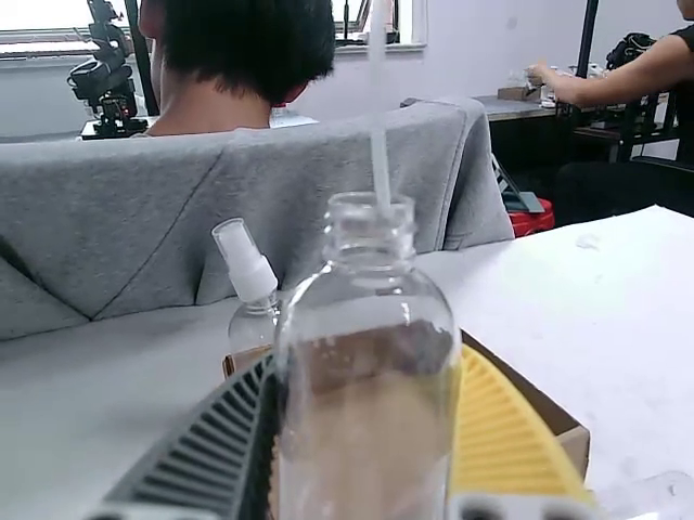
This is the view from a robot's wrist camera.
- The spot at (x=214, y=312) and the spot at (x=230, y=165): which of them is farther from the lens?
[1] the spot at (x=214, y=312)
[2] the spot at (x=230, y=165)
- 1
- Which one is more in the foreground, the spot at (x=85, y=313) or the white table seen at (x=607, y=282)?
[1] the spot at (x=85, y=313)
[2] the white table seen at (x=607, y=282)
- 1
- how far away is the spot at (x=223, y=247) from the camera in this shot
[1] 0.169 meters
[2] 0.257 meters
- 2
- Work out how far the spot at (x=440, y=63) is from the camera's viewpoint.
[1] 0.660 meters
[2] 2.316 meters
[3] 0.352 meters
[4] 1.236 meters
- 2
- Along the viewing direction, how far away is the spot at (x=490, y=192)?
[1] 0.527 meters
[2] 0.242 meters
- 1
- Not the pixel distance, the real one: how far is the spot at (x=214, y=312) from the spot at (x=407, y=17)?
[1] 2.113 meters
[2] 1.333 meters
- 1
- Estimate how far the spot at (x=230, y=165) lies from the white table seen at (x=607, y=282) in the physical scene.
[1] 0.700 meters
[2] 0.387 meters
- 2
